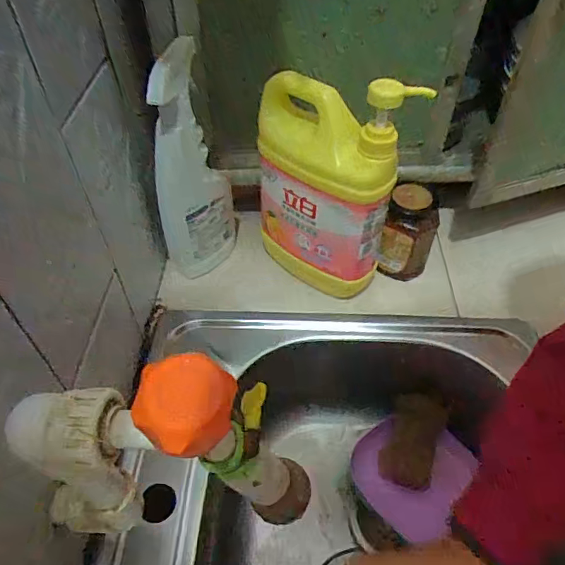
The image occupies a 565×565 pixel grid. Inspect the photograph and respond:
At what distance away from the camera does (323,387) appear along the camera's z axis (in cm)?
60.6

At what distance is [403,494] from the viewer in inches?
21.50

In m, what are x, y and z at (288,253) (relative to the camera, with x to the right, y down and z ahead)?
(0.007, -0.034, 0.560)

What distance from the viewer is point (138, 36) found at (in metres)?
0.450

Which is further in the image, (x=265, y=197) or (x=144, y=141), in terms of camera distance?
(x=265, y=197)

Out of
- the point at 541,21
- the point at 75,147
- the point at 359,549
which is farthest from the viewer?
the point at 359,549

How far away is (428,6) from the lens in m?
0.484

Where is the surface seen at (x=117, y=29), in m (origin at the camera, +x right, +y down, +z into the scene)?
(-0.147, -0.225, 0.431)

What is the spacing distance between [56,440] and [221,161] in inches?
15.78

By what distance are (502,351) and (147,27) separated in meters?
0.475

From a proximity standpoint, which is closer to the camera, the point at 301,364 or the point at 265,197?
the point at 265,197

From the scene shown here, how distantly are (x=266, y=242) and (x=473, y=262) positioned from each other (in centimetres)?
26.3

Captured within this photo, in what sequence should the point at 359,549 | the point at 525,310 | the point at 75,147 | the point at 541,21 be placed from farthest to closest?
the point at 525,310, the point at 359,549, the point at 75,147, the point at 541,21

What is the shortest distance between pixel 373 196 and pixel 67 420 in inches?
12.53

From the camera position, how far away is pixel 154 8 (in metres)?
0.453

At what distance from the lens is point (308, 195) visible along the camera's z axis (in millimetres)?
479

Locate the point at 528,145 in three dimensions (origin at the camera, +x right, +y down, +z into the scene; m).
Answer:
(0.255, -0.142, 0.503)

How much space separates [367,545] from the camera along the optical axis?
52.6cm

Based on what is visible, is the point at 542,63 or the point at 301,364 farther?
the point at 301,364

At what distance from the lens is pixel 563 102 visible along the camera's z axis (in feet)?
1.529

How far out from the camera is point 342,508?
0.548 metres

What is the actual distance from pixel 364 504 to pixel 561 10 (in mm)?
510

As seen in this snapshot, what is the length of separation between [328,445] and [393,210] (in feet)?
0.944
